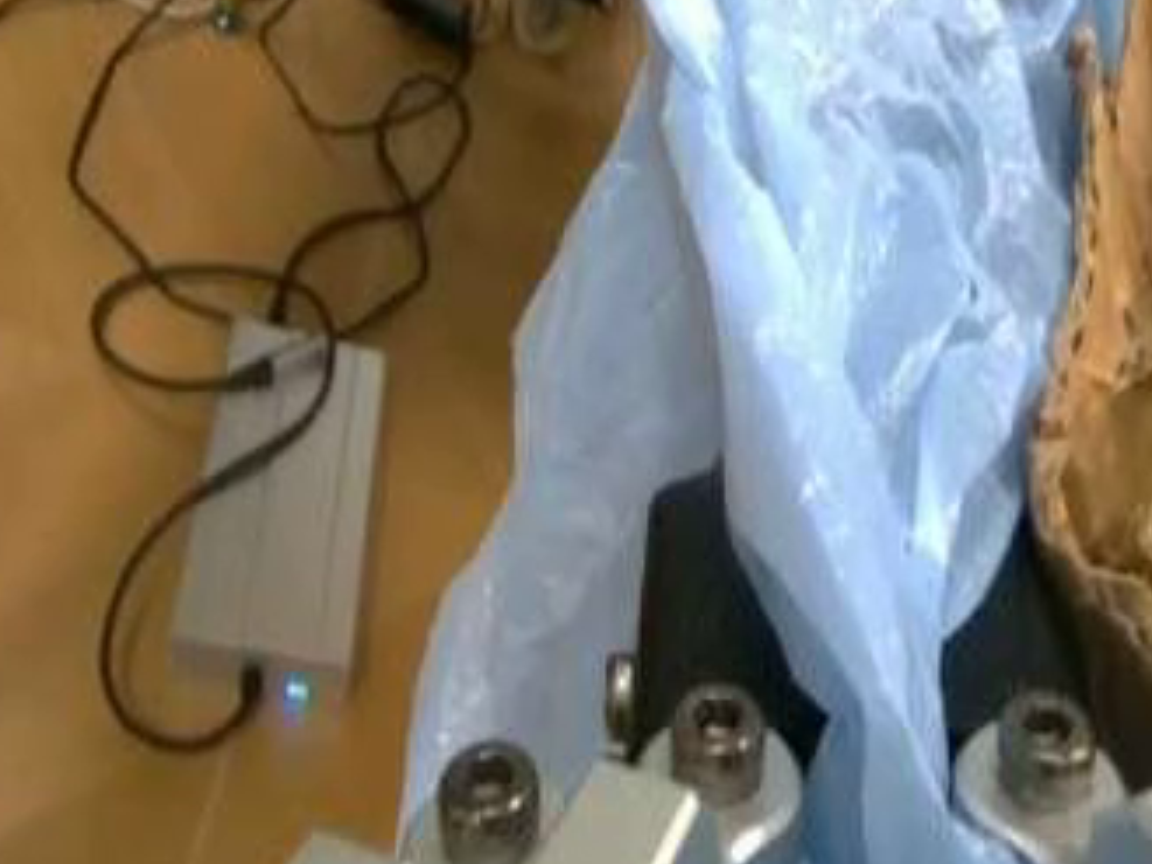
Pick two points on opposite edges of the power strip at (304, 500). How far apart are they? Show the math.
Real span ≈ 12.3 cm
Edges: (214, 487), (369, 510)
Apparent span = √((369 − 214)² + (510 − 487)²) = 157 px
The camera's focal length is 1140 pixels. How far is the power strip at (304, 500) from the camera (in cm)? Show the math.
Depth = focal length × real span ÷ apparent span = 1140 × 12.3 ÷ 157 = 89.3 cm
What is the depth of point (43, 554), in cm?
88.0
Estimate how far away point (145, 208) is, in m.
1.063
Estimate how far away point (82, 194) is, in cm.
104.6
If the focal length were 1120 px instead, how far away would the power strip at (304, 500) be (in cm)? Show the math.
Depth = focal length × real span ÷ apparent span = 1120 × 12.3 ÷ 157 = 87.7 cm
